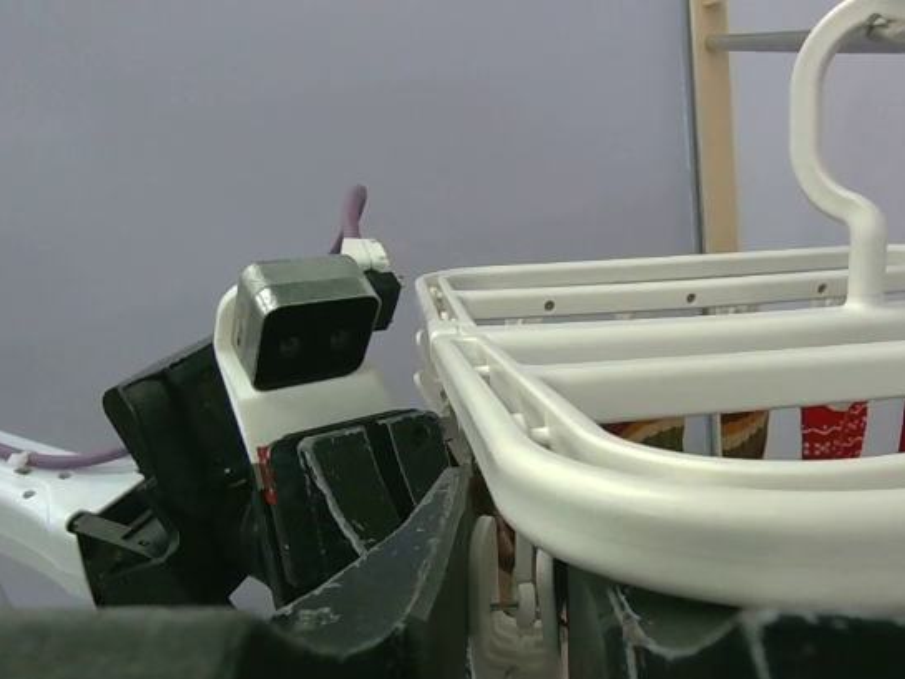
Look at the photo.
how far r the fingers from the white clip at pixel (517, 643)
My estimate: 3.3 centimeters.

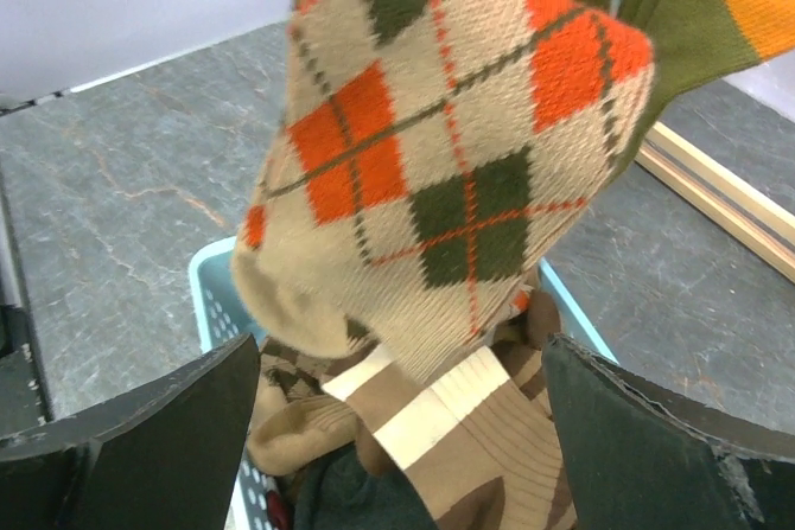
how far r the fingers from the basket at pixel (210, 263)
My estimate: 22.5 centimeters.

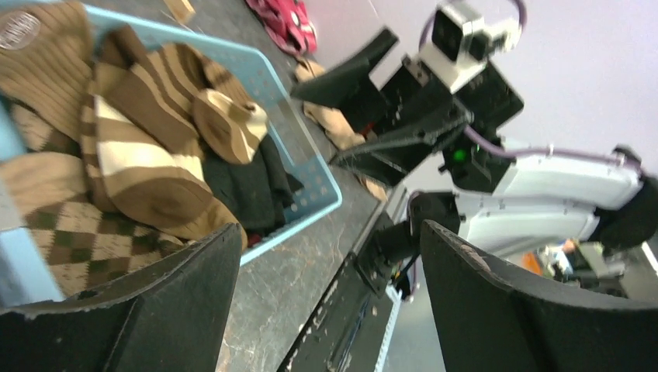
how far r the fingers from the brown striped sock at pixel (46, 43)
My estimate: 22.4 centimeters.

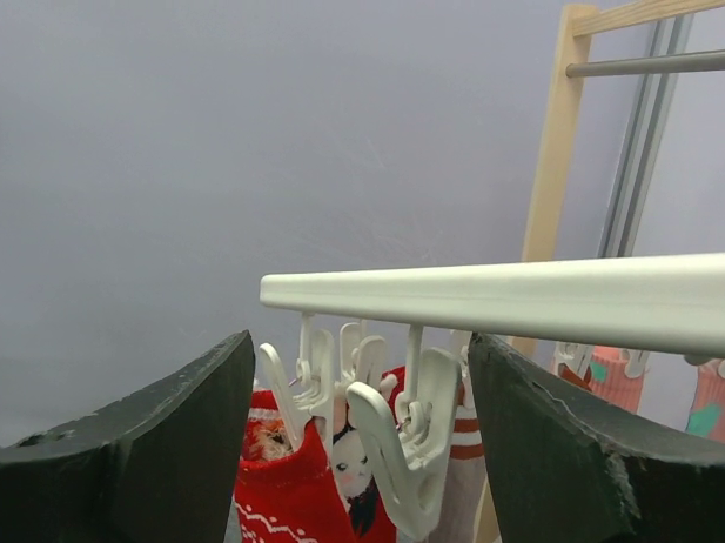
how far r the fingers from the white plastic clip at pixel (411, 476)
My estimate: 4.1 centimeters.

